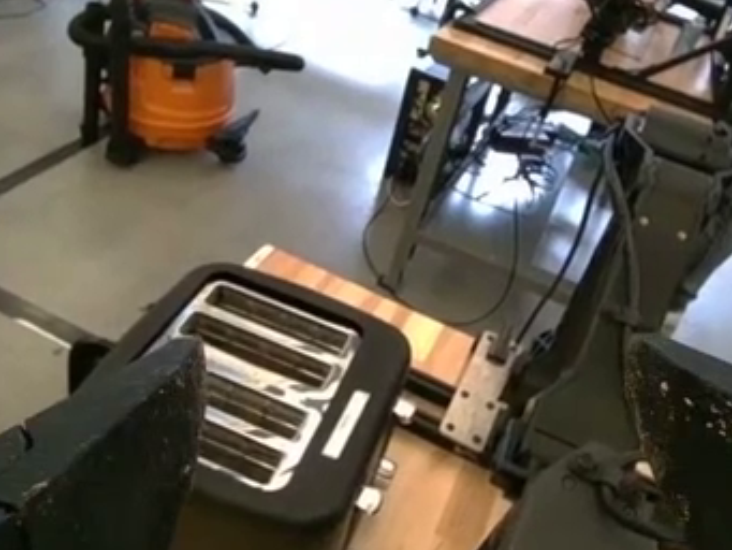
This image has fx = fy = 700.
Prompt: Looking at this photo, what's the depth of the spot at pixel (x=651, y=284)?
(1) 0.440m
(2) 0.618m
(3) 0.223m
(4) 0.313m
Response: (1)

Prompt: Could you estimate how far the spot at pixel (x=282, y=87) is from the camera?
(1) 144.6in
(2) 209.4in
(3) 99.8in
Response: (1)

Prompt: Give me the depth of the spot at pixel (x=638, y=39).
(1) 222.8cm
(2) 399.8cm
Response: (1)

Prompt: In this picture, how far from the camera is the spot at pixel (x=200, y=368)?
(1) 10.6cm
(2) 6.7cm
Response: (1)

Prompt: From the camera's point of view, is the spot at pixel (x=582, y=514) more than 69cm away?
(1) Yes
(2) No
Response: (2)

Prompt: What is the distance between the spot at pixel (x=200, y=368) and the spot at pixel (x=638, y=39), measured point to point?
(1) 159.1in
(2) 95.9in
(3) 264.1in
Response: (2)

